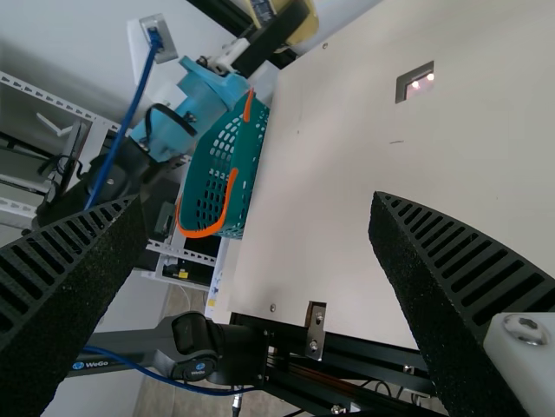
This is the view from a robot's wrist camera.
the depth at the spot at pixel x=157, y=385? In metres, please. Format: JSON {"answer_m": 2.511}
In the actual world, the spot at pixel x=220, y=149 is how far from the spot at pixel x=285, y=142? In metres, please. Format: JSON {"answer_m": 0.357}
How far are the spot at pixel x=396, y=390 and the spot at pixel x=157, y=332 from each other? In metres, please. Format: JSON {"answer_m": 0.335}
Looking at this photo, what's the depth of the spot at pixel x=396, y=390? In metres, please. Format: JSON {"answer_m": 0.405}
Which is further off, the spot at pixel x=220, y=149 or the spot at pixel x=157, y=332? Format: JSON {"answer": "spot at pixel x=220, y=149"}
